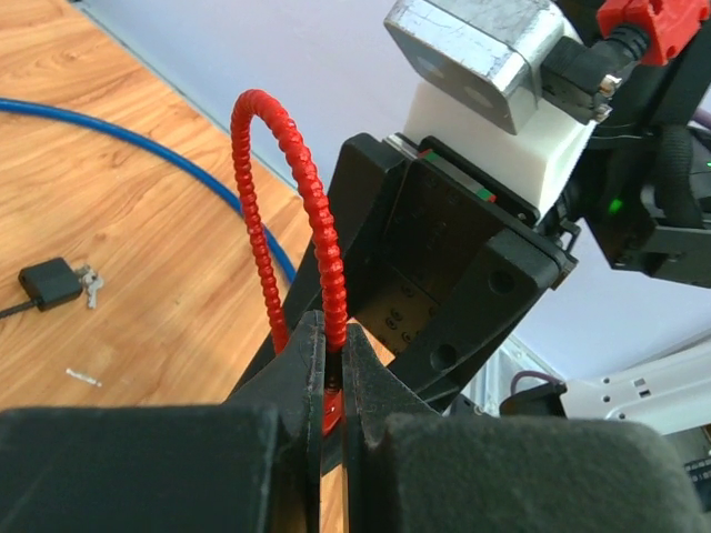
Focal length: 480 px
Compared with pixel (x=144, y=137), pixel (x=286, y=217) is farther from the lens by 3.6 inches.
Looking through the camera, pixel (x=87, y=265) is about 15.0 inches away.
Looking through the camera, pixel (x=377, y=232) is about 7.3 inches away.
